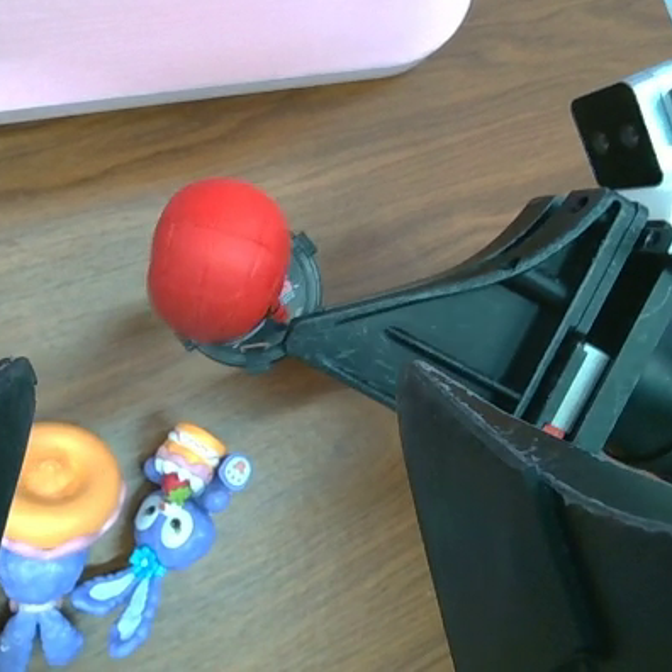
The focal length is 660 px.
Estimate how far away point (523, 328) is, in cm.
23.1
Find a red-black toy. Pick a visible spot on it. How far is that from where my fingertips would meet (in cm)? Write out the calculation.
Where the fingertips would meet: at (213, 379), depth ≈ 14.8 cm
Red-black toy: at (233, 274), depth ≈ 15.3 cm
Forward = object depth − fingertip depth = 15.3 − 14.8 = 0.5 cm
Right of the fingertips ≈ 0.4 cm
Down from the fingertips ≈ -2.4 cm
Distance = √(forward² + right² + down²) = √(0.5² + 0.4² + (-2.4)²) = 2.5 cm
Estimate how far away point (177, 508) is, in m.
0.280
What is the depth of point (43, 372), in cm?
30.1
